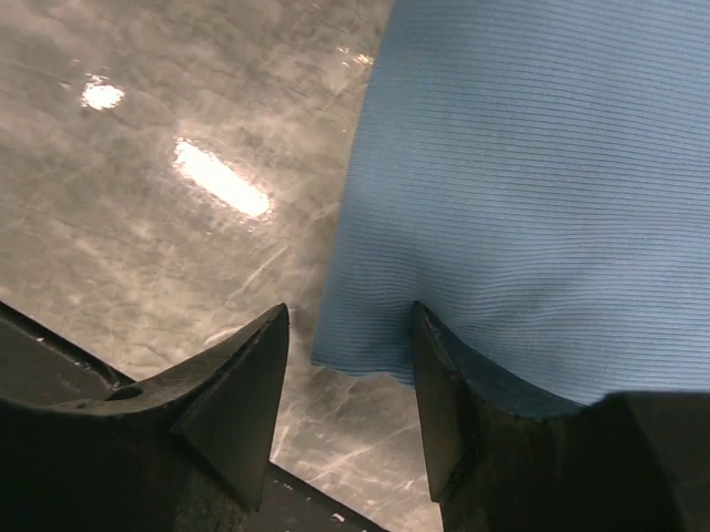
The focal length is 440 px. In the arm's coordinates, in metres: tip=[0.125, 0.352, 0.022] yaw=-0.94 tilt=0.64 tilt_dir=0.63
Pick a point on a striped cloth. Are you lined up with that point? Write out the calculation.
Striped cloth: pixel (526, 198)
Where the gripper would land, going straight down: (348, 312)
Offset right in the image ~ 0.061 m
Offset up in the image ~ 0.039 m
Image right, in the arm's axes = (cos(yaw), sin(yaw)) = (cos(-0.94), sin(-0.94)) = (0.590, -0.808)
Image up, in the arm's axes = (-sin(yaw), cos(yaw)) = (0.808, 0.590)
Move = offset right * image right + offset up * image up = 0.061 * (0.590, -0.808) + 0.039 * (0.808, 0.590) = (0.068, -0.026) m
New position = tip + move = (0.125, 0.352) + (0.068, -0.026) = (0.193, 0.326) m
Distance to move = sqrt(0.068**2 + (-0.026)**2) = 0.073 m
Lined up (within 0.02 m)? 0.073 >= 0.02, so no
